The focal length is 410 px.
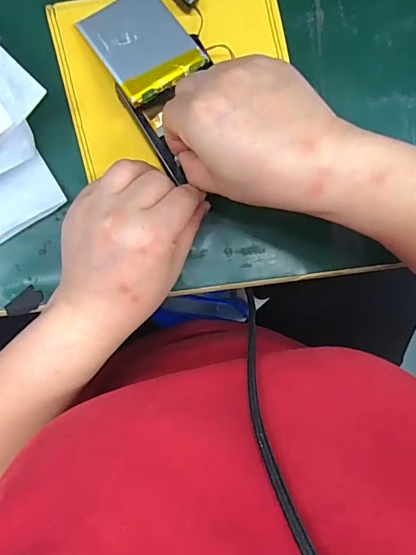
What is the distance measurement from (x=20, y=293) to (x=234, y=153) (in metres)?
0.189

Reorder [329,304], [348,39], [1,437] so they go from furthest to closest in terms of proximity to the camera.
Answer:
[329,304], [348,39], [1,437]

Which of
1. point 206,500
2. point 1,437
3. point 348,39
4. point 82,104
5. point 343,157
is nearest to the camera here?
point 206,500

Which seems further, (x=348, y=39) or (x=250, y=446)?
(x=348, y=39)

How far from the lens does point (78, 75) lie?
305 millimetres

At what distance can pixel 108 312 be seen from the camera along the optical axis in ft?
0.860

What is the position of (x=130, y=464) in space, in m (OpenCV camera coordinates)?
(-0.037, 0.090, 0.196)

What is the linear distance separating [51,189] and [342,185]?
0.198 meters

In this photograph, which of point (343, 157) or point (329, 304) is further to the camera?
point (329, 304)

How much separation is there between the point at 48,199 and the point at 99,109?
78 mm

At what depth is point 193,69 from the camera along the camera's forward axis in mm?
289

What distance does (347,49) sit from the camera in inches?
13.41

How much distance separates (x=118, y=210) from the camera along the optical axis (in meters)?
0.245

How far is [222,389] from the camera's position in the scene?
0.749 feet

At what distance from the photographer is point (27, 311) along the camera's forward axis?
306 millimetres

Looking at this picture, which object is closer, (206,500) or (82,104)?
(206,500)

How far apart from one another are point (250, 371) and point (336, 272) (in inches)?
5.94

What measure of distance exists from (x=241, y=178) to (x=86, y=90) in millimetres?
152

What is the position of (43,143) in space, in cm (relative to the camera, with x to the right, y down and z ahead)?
(-11.9, -9.6, 29.7)

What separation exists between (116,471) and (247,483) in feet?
0.204

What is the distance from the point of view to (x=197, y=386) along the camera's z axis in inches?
9.28

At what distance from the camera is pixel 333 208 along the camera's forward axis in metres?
0.235

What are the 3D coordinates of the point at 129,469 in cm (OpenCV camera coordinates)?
(-3.7, 9.2, 19.3)
